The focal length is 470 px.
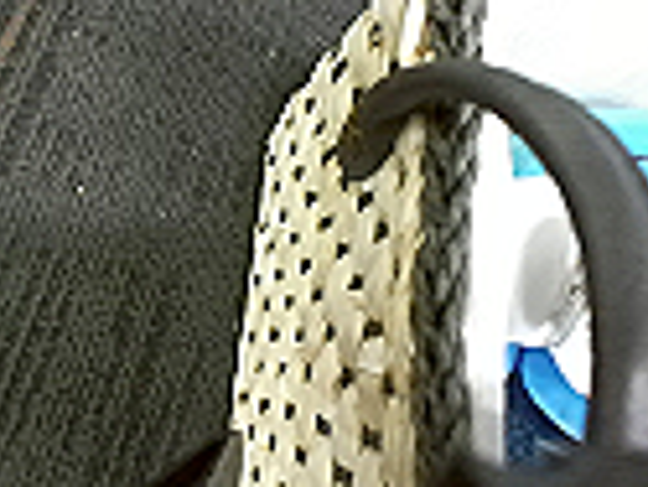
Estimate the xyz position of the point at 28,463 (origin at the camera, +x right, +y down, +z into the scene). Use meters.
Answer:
(-0.136, 0.101, 0.202)

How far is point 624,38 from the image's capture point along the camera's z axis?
0.20m

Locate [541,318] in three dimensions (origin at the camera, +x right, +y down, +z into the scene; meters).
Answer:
(0.069, 0.024, 0.149)

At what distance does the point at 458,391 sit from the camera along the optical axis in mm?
103

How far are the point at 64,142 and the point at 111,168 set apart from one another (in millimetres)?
26

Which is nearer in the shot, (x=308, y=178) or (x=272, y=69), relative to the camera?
(x=308, y=178)

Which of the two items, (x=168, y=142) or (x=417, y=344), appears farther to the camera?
(x=168, y=142)

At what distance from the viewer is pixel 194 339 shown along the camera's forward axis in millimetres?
244

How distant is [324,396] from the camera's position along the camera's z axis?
0.497ft

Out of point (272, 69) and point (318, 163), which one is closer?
point (318, 163)

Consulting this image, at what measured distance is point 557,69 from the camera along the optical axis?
21.4 centimetres

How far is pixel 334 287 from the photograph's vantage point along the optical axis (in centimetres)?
16.2

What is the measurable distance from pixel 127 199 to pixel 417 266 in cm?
18.7

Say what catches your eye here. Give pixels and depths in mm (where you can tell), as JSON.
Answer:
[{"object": "dark handle", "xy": [598, 209]}, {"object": "basket", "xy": [324, 323], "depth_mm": 163}]

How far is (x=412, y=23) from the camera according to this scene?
0.14 meters

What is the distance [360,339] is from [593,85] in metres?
0.17

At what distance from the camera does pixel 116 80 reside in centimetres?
25.8

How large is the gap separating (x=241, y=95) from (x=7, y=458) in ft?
0.75
